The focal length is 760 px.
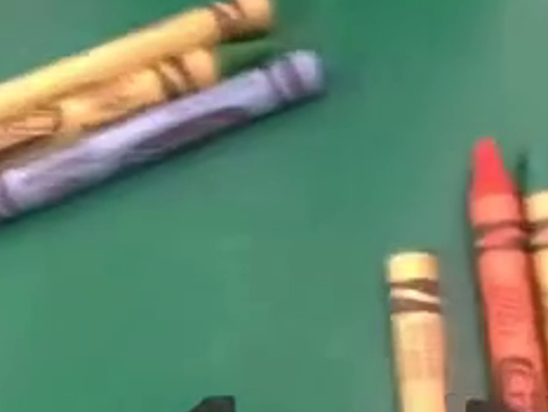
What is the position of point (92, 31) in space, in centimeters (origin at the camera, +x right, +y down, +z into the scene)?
(-3.9, -3.7, 16.9)

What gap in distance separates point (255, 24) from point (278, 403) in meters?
0.077

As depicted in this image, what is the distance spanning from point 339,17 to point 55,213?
73mm

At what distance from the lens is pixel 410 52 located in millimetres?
165

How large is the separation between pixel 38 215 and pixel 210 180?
0.035m

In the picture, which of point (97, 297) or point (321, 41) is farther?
point (321, 41)

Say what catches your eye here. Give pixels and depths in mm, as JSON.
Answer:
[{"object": "crayons", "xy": [511, 326], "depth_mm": 135}]

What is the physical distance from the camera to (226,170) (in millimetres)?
155

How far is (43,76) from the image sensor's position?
0.156 meters

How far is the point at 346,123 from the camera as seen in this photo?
0.159 m

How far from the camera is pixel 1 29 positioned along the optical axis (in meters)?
0.169

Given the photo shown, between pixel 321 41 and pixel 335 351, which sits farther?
pixel 321 41

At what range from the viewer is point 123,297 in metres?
0.145

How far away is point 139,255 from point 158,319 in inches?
0.53

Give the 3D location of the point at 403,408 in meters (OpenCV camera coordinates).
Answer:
(0.023, 0.036, 0.133)

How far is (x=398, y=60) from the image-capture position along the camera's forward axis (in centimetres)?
16.5

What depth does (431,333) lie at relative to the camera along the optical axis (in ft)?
0.443
